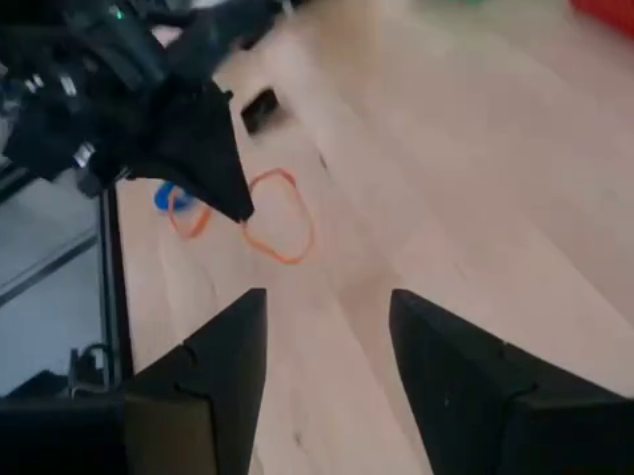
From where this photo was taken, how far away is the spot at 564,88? 34.0cm
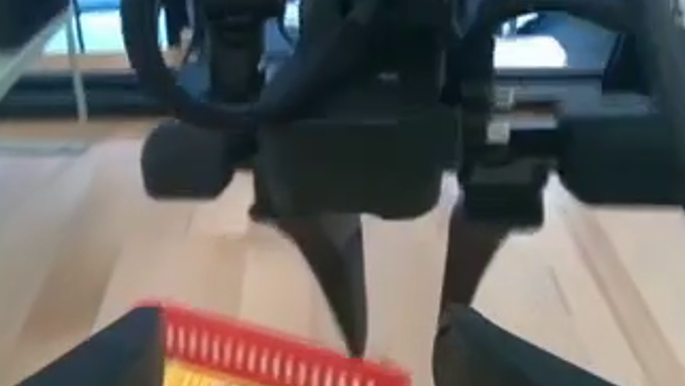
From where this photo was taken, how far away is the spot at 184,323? 36.9cm
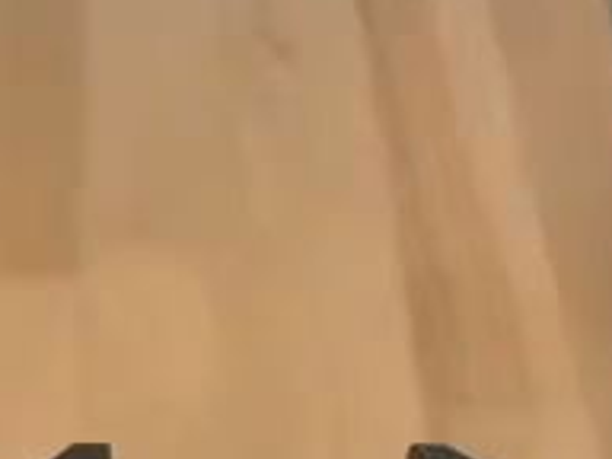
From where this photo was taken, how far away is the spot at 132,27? 34.9cm
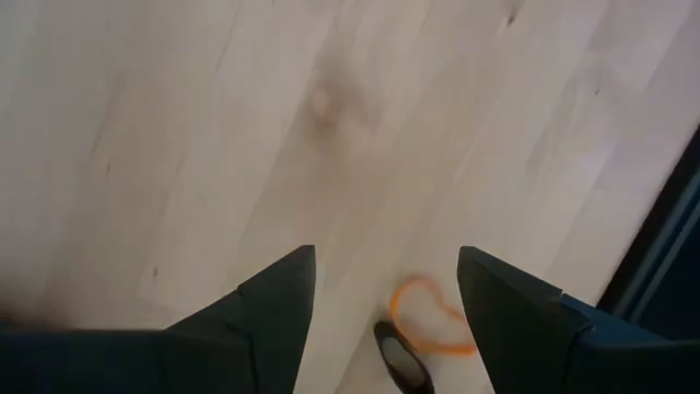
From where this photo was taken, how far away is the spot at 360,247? 22.2cm
